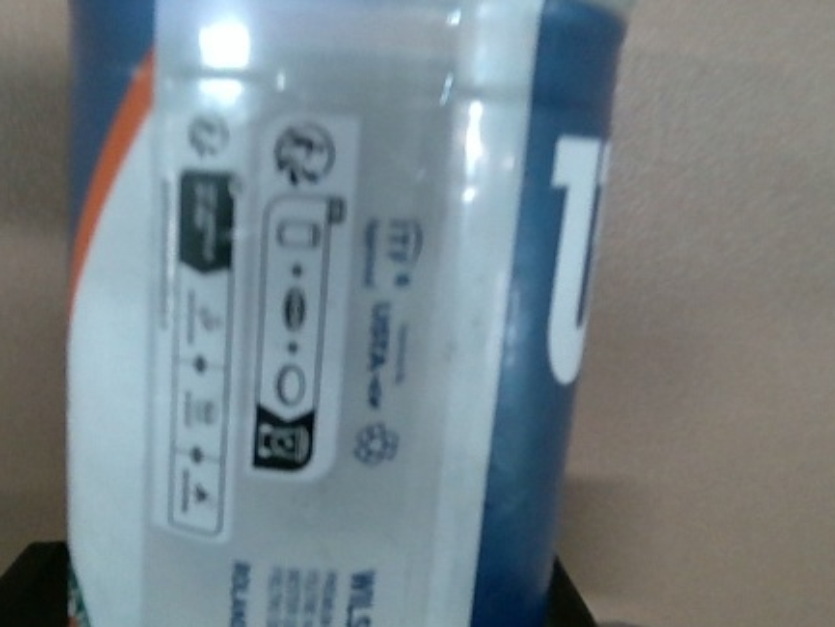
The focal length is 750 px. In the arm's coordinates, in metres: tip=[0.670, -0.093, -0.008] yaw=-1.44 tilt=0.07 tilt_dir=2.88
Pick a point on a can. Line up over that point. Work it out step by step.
Can: at (342, 153)
Where the gripper would land: (291, 552)
Gap right in the image ≈ 0.013 m
Gap up in the image ≈ 0.087 m
Image right, in the arm's axes = (cos(yaw), sin(yaw)) = (cos(-1.44), sin(-1.44)) = (0.130, -0.991)
Image up, in the arm's axes = (-sin(yaw), cos(yaw)) = (0.991, 0.130)
Move = gap right * image right + gap up * image up = 0.013 * (0.130, -0.991) + 0.087 * (0.991, 0.130) = (0.088, -0.002) m
Goal = tip + move = (0.670, -0.093) + (0.088, -0.002) = (0.758, -0.095) m
Distance to move = sqrt(0.088^2 + (-0.002)^2) = 0.088 m
Lined up before moving (within 0.02 m)? 0.088 >= 0.02, so no
